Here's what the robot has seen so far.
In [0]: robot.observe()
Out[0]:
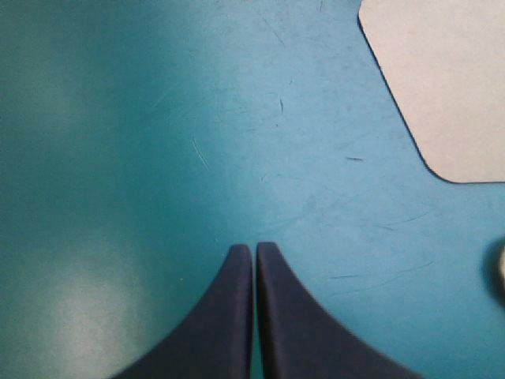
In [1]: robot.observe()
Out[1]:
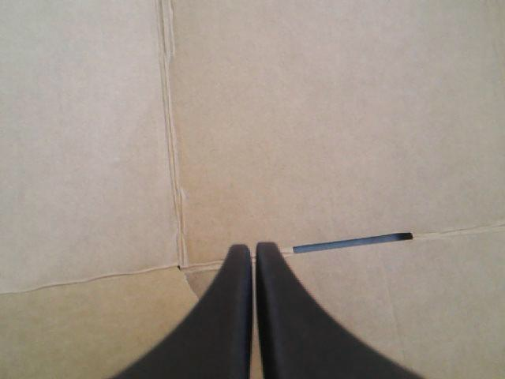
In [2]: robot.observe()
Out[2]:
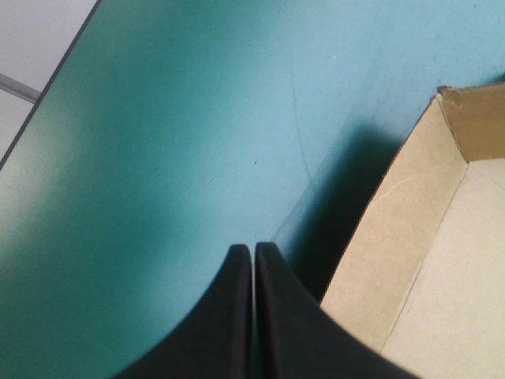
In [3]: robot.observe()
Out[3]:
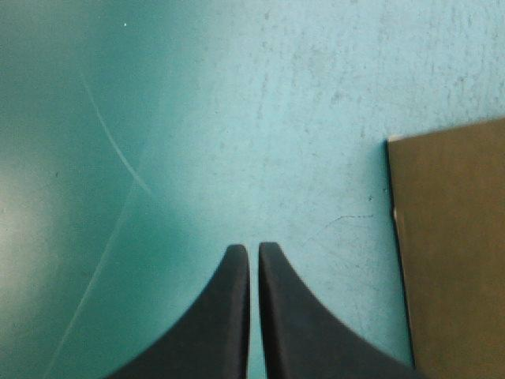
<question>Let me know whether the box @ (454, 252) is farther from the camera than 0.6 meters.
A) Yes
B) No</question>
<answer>B</answer>
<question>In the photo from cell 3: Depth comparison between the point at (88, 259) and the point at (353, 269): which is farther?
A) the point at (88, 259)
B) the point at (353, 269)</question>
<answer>B</answer>
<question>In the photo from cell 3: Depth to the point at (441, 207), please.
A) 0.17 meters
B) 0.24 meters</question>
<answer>B</answer>
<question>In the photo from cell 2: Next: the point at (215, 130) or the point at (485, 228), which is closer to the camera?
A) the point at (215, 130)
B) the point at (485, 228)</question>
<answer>A</answer>
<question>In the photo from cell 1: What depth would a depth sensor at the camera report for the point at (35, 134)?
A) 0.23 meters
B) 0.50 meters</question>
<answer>A</answer>
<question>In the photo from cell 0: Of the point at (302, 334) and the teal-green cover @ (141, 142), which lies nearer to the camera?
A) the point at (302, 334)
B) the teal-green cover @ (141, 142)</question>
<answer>A</answer>
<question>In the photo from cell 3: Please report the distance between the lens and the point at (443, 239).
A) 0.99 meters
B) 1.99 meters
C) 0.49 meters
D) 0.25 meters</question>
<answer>D</answer>
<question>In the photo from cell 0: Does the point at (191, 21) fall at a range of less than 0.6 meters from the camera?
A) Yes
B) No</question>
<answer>A</answer>
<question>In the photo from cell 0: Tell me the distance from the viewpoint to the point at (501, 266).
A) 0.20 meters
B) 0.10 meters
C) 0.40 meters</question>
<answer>A</answer>
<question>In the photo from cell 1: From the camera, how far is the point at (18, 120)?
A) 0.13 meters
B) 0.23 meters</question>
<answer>B</answer>
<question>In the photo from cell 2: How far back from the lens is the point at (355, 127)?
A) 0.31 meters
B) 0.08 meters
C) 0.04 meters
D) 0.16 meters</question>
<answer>A</answer>
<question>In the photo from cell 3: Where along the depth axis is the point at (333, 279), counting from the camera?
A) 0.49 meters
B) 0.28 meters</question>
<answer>B</answer>
